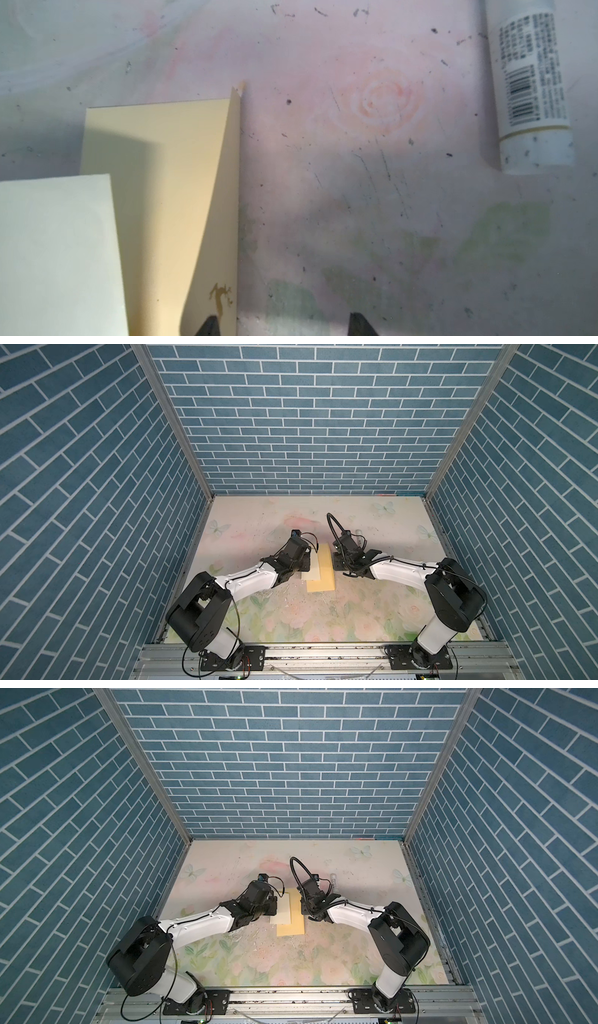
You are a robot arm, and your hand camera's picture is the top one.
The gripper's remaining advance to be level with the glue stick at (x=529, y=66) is 6.8 centimeters.
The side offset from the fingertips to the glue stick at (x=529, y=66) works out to 11.9 centimeters right.
